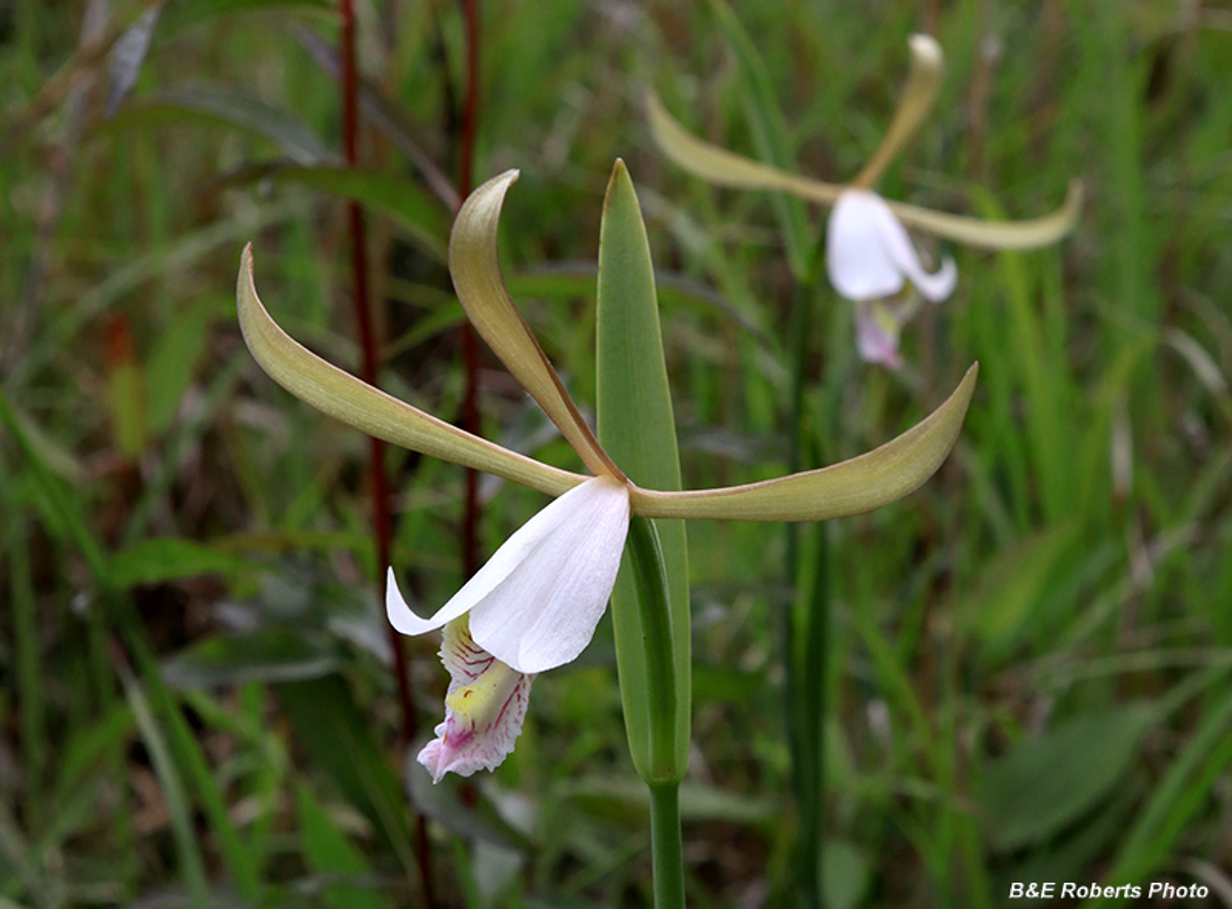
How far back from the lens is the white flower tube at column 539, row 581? 17.7 centimetres
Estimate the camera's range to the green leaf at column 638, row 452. 18.7 centimetres
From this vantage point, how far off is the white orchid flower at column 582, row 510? 17.8 centimetres
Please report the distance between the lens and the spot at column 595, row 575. 17.6 centimetres
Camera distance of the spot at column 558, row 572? 17.7 centimetres
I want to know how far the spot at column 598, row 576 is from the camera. 17.5 centimetres
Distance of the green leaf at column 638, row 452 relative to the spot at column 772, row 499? 2.1 centimetres
